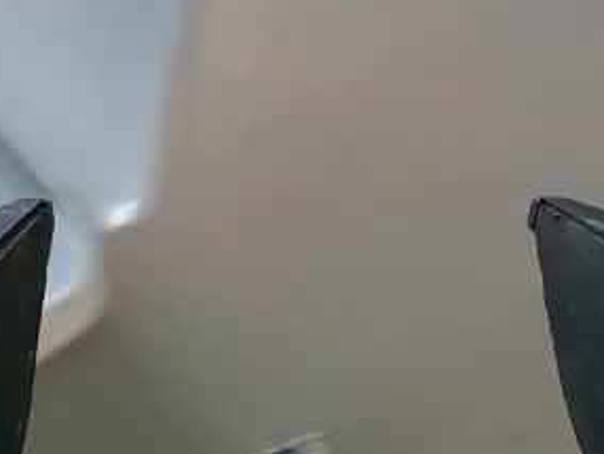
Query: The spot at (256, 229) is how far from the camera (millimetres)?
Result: 229 mm
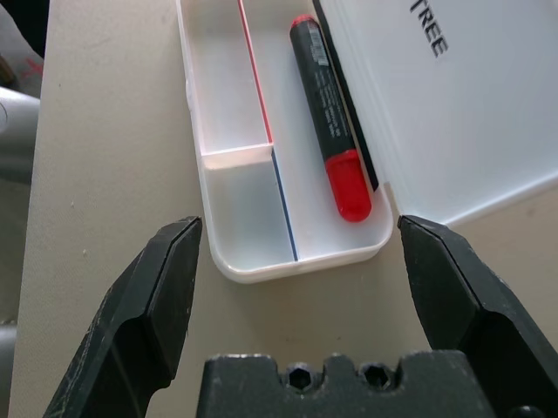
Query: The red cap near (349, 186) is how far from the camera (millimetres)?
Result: 169 mm
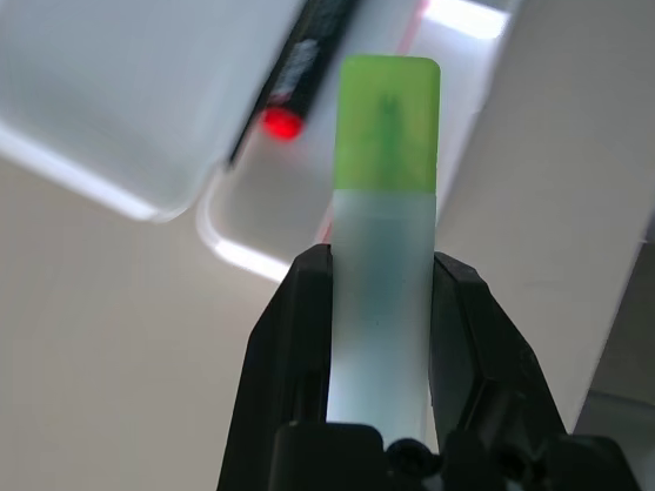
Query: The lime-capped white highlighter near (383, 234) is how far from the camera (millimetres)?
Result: 102 mm
